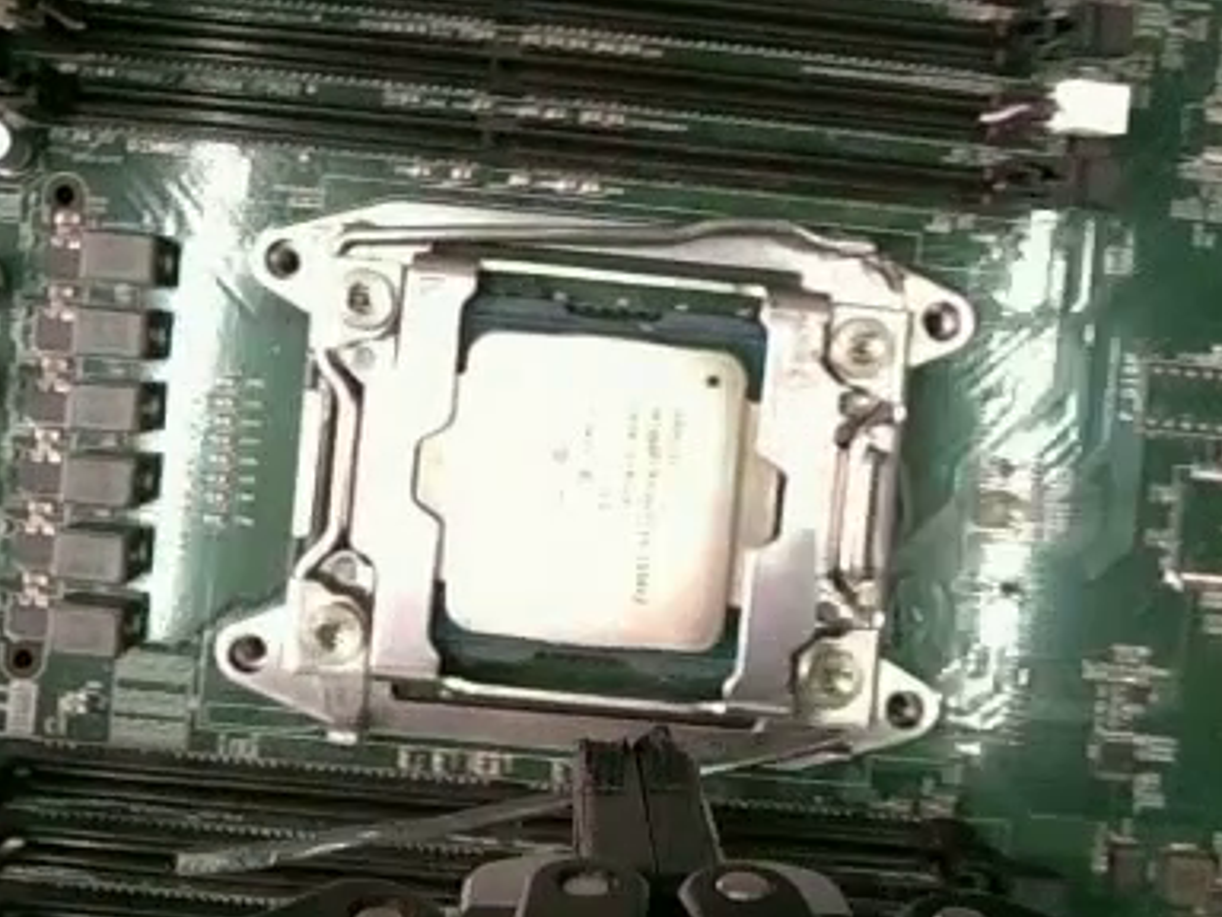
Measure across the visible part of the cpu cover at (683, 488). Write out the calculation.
True span ≈ 8.3 cm
Edges: (301, 467), (895, 500)
Apparent span = √((895 - 301)² + (500 - 467)²) = 595 px
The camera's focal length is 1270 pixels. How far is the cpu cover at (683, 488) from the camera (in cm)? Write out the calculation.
Distance from the camera = focal length × true span / apparent span = 1270 × 8.3 / 595 = 17.7 cm
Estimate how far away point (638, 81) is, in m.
0.178
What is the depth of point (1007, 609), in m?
0.182
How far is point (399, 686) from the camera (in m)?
0.179
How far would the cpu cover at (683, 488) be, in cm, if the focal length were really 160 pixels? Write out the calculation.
Distance from the camera = focal length × true span / apparent span = 160 × 8.3 / 595 = 2.2 cm
